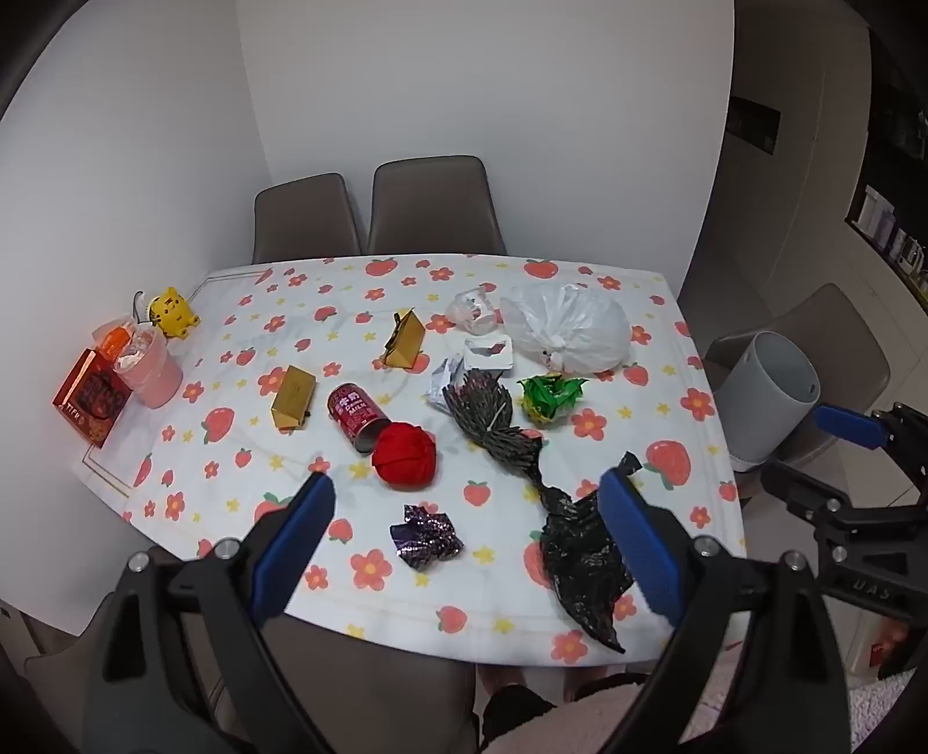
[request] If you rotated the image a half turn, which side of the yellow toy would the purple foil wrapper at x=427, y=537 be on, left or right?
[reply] left
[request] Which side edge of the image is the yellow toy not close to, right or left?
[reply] right
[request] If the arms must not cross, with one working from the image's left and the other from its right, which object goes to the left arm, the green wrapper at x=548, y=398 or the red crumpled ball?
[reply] the red crumpled ball
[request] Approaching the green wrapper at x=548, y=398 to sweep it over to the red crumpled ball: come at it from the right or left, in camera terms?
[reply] right
